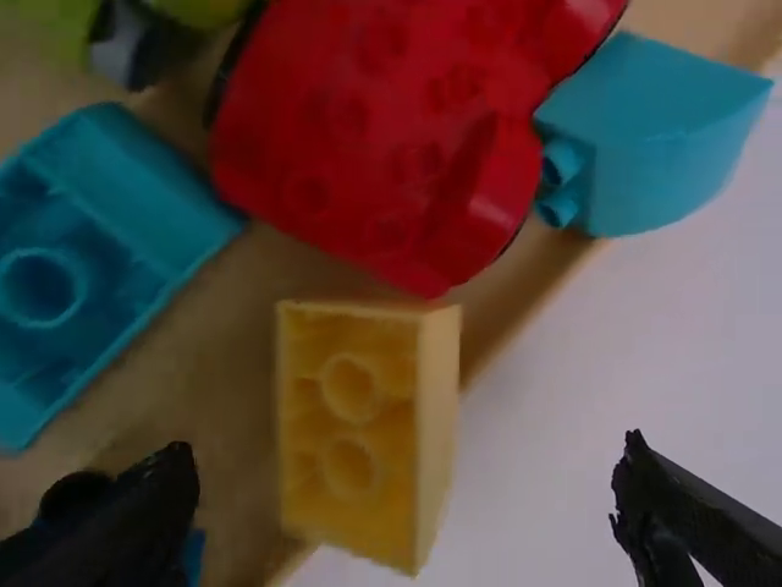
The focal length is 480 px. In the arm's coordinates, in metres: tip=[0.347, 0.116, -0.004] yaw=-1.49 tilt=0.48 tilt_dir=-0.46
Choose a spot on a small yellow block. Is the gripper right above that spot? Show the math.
Small yellow block: at (356, 433)
Spot straight below the gripper: (403, 471)
Error right in the picture ≈ -0.010 m
Error up in the picture ≈ 0.009 m
Picture right, in the arm's axes = (cos(yaw), sin(yaw)) = (cos(-1.49), sin(-1.49)) = (0.081, -0.997)
Picture up, in the arm's axes = (-sin(yaw), cos(yaw)) = (0.997, 0.081)
Move = error right × picture right + error up × picture up = -0.010 × (0.081, -0.997) + 0.009 × (0.997, 0.081) = (0.008, 0.011) m
New position = tip + move = (0.347, 0.116) + (0.008, 0.011) = (0.355, 0.127) m
Length of the move = √(0.008² + 0.011²) = 0.014 m
Lined up (within 0.02 m)? 0.014 < 0.02, so yes
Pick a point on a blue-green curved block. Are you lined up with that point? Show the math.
Blue-green curved block: at (672, 136)
Spot straight below the gripper: (403, 471)
Error right in the picture ≈ 0.048 m
Error up in the picture ≈ 0.064 m
Picture right, in the arm's axes = (cos(yaw), sin(yaw)) = (cos(-1.49), sin(-1.49)) = (0.081, -0.997)
Picture up, in the arm's axes = (-sin(yaw), cos(yaw)) = (0.997, 0.081)
Move = error right × picture right + error up × picture up = 0.048 × (0.081, -0.997) + 0.064 × (0.997, 0.081) = (0.068, -0.043) m
New position = tip + move = (0.347, 0.116) + (0.068, -0.043) = (0.415, 0.073) m
Length of the move = √(0.068² + (-0.043)²) = 0.080 m
Lined up (within 0.02 m)? 0.080 ≥ 0.02, so no
